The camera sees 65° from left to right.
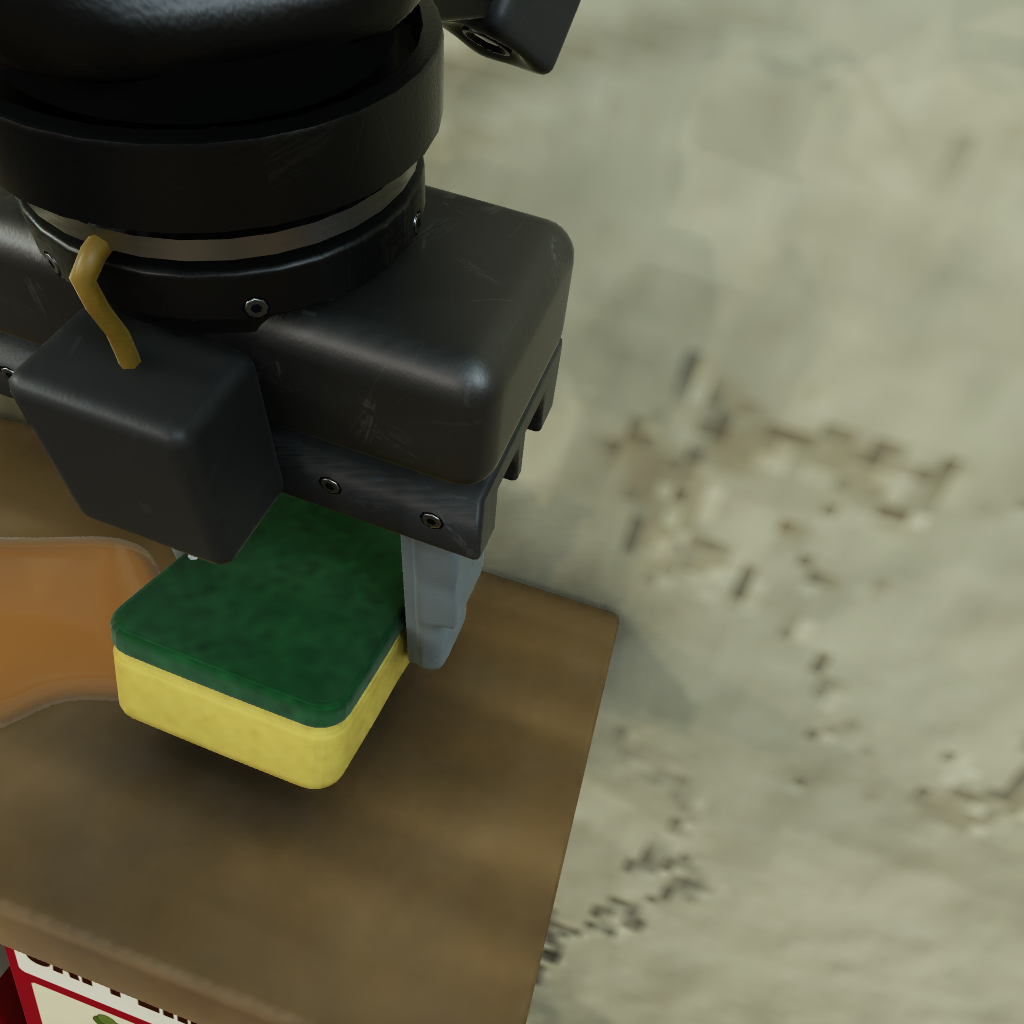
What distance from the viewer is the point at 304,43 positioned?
0.100 metres

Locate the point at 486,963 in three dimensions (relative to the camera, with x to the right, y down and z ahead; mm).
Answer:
(-6, 111, 198)

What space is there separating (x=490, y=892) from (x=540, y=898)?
0.044 ft

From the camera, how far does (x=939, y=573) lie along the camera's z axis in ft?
0.919

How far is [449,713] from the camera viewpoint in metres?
0.262

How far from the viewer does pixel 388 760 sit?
242mm

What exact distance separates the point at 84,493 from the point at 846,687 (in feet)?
0.910

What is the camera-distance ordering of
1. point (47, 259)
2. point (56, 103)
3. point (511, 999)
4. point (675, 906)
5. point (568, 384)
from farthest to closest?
point (675, 906)
point (568, 384)
point (511, 999)
point (47, 259)
point (56, 103)

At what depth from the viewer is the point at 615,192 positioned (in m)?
0.245

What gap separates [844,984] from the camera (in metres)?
0.403

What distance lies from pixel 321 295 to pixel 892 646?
0.851ft

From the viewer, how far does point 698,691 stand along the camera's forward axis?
333 millimetres

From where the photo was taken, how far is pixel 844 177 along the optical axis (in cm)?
22.8

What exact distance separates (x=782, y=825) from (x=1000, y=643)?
129mm

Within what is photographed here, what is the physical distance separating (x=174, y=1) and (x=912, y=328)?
0.721ft

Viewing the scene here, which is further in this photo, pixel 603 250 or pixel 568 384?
pixel 568 384

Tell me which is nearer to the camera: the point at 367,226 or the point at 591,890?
the point at 367,226

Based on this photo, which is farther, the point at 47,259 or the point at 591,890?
the point at 591,890

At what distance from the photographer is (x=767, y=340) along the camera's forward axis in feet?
0.838

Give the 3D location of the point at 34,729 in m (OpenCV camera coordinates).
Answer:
(-0.135, 0.061, 0.228)

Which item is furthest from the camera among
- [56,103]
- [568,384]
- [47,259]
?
[568,384]

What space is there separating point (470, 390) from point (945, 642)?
24.7 cm

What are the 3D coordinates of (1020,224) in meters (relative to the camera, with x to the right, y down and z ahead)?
(0.140, -0.079, 0.223)
